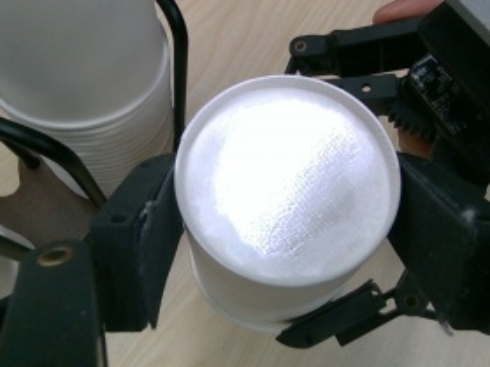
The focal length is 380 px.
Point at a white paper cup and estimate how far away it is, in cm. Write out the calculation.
Pixel: (287, 174)
Edges: (192, 246), (383, 132)
Apparent size = √((383 − 192)² + (246 − 132)²) = 222 px
Real size ≈ 4.9 cm
Depth = focal length × real size / apparent size = 380 × 4.9 / 222 = 8.4 cm
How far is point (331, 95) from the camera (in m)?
0.090
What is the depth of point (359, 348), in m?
0.235
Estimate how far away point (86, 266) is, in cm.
6.2
